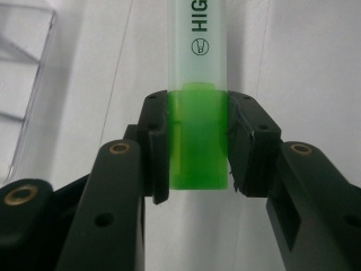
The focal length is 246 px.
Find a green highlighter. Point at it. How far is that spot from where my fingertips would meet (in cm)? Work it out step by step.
Where the fingertips would meet: at (191, 125), depth ≈ 10.8 cm
Green highlighter: at (197, 85), depth ≈ 8.9 cm
Forward = object depth - fingertip depth = 8.9 - 10.8 = -1.9 cm
Right of the fingertips ≈ 0.2 cm
Down from the fingertips ≈ -1.4 cm
Straight-line distance = √(forward² + right² + down²) = √((-1.9)² + 0.2² + (-1.4)²) = 2.4 cm
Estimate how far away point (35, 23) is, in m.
0.174
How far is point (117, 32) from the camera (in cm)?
16.8
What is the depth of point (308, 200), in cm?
6.1
